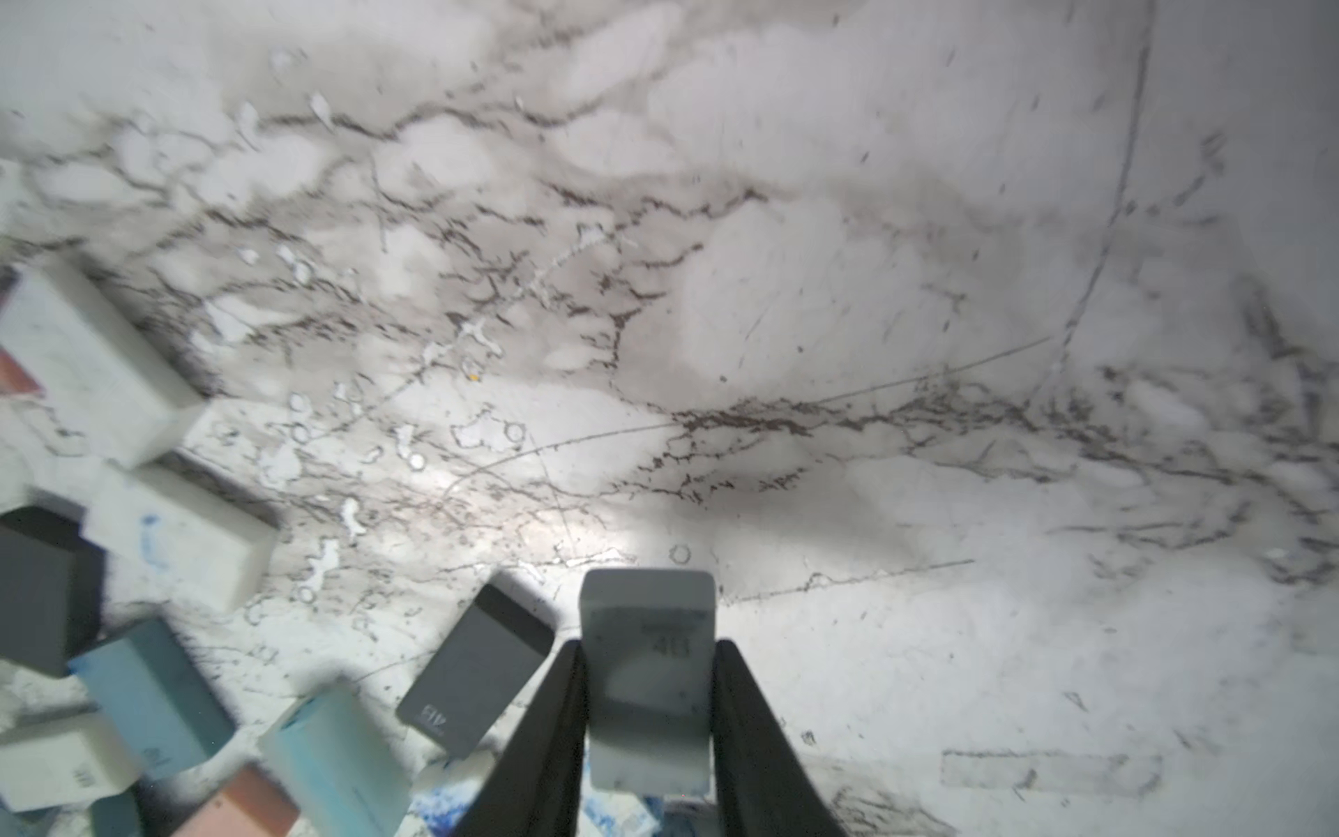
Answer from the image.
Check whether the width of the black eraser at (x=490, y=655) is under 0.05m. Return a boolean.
true
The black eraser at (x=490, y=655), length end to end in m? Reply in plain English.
Somewhere around 0.045m.
